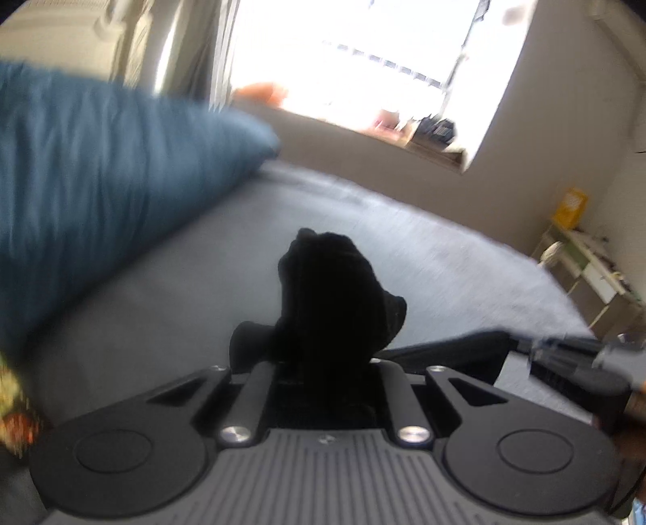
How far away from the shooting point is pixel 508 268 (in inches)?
36.54

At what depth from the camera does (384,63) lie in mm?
1664

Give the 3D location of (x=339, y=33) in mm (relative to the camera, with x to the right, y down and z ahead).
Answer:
(88, -1704, 1543)

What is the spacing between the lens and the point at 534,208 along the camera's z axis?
1.603m

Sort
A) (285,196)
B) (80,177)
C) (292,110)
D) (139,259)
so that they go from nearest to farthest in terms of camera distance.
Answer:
(80,177)
(139,259)
(285,196)
(292,110)

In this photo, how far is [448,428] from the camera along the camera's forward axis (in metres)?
0.069

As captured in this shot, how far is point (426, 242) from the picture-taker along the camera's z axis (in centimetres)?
82.6

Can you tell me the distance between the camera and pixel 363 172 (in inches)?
63.48

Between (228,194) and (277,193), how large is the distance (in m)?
0.136

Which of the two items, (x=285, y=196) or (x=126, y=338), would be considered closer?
(x=126, y=338)

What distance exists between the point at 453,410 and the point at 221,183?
2.128 feet

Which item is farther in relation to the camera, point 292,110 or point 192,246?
point 292,110

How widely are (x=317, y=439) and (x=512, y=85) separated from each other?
2.017 metres

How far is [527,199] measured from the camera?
62.30 inches

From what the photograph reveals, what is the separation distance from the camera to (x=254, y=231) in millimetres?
616

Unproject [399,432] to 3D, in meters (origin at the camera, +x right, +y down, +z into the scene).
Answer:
(0.017, 0.034, 0.062)

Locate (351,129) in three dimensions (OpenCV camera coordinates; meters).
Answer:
(0.136, -0.839, 1.501)

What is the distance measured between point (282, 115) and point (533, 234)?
1759 mm

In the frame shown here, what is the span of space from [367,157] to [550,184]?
4.067ft

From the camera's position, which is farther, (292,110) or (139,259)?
(292,110)

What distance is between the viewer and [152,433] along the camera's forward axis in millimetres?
56

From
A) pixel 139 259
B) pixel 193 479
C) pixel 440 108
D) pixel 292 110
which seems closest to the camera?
pixel 193 479

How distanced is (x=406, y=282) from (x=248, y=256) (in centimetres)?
32.7
